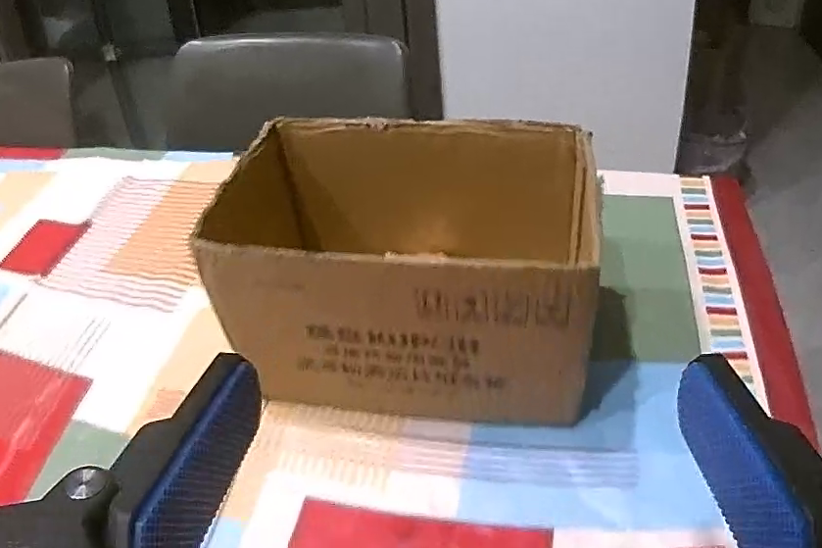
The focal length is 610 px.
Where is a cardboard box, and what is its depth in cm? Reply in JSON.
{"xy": [387, 267], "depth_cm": 30.7}
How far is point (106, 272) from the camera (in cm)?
53.1
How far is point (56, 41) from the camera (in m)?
1.669
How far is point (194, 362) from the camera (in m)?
0.437
